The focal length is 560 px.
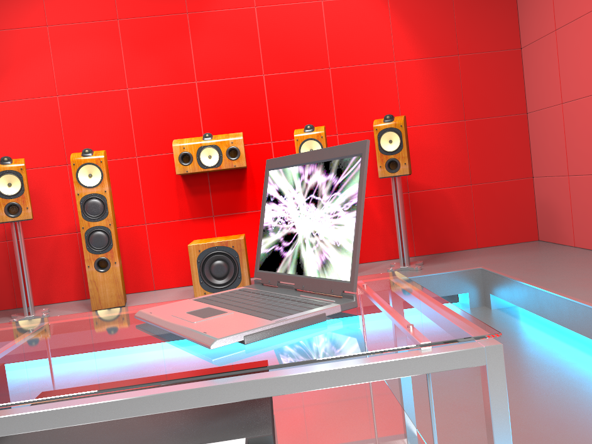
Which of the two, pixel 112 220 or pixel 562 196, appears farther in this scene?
pixel 562 196

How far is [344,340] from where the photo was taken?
0.78 metres

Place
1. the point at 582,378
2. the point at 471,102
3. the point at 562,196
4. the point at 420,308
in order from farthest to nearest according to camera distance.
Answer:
the point at 471,102 > the point at 562,196 > the point at 582,378 > the point at 420,308

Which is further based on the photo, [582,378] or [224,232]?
[224,232]

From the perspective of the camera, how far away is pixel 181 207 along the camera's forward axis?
4.16 meters

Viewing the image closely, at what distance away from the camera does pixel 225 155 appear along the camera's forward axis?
3.93 m

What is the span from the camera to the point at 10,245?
4.10m

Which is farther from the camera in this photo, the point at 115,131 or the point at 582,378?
the point at 115,131

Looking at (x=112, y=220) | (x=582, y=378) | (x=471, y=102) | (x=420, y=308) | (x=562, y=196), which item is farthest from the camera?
(x=471, y=102)

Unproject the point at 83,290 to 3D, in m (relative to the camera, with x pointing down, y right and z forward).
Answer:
(0.51, -1.57, 4.15)

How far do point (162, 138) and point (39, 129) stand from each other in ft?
2.86

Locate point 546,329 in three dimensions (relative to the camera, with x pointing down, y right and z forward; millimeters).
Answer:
(568, 1323, 2925)

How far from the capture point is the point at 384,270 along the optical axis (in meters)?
3.84

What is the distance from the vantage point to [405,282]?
1.13 metres

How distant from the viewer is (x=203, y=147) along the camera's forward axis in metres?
3.92

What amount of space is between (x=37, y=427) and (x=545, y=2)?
418cm

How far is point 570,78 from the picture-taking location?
367cm

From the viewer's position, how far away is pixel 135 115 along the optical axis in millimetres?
4100

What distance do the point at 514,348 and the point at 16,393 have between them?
2.45m

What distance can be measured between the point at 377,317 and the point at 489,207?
3.72 meters

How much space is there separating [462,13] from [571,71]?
0.99 meters

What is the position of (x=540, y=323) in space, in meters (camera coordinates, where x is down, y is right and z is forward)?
(0.56, 1.35, 3.05)

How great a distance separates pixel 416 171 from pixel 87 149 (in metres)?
2.37
